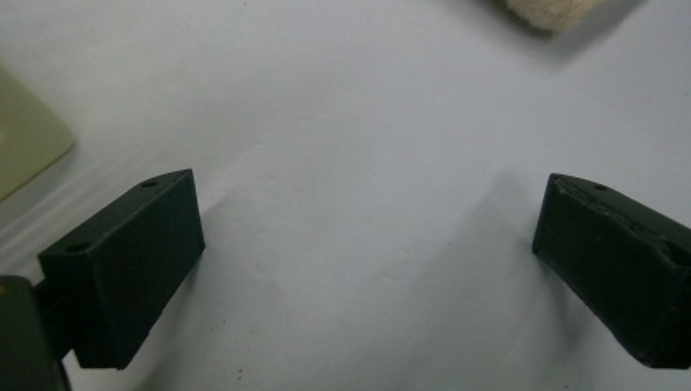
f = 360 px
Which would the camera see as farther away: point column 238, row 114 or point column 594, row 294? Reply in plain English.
From the camera's viewpoint, the farther of point column 238, row 114 and point column 594, row 294 is point column 238, row 114.
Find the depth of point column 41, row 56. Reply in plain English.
Point column 41, row 56 has a depth from the camera of 0.122 m.
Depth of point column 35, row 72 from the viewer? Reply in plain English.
The camera depth at point column 35, row 72 is 0.119 m.
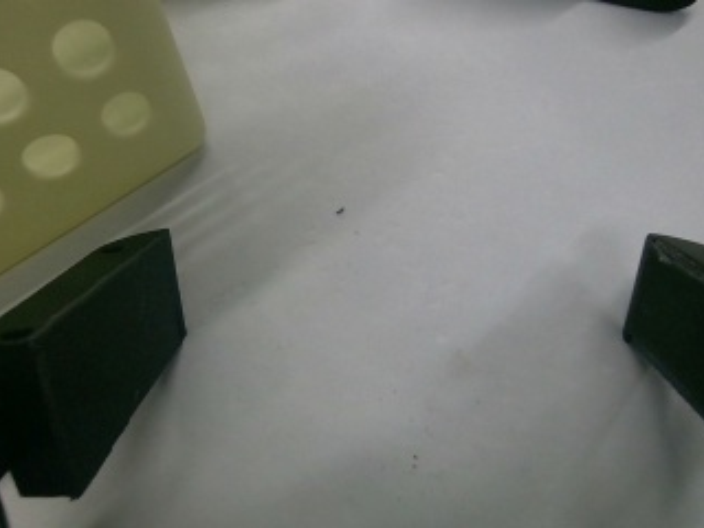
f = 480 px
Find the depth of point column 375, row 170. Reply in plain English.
Point column 375, row 170 has a depth from the camera of 0.113 m.
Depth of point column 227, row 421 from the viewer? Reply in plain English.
The camera depth at point column 227, row 421 is 0.091 m.
